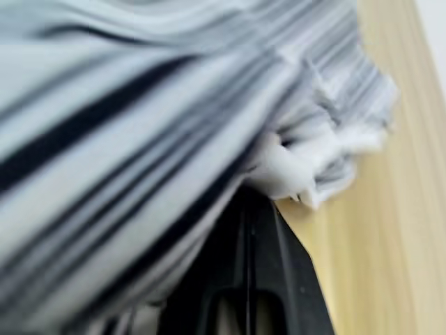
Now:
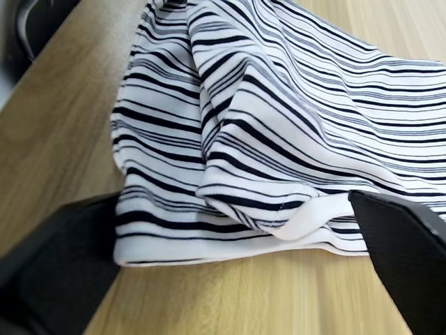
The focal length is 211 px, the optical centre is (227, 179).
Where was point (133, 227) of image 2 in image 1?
moved
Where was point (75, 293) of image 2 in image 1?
on the gripper
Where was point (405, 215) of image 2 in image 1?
on the gripper
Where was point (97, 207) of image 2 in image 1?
on the gripper
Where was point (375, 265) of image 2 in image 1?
on the gripper
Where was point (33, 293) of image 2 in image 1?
on the gripper
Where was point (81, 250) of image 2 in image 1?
on the gripper
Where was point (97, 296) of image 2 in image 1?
on the gripper
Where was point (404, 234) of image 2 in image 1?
on the gripper
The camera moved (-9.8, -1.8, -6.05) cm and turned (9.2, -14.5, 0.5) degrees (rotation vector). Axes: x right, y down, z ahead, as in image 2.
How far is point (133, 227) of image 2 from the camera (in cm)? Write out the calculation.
Same point in image 1: it moved, so can't triangulate
Depth by eye ≈ 8.1 cm
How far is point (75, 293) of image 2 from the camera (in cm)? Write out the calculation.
Same point in image 1: it moves with the camera, so can't triangulate
Depth by eye ≈ 5.8 cm
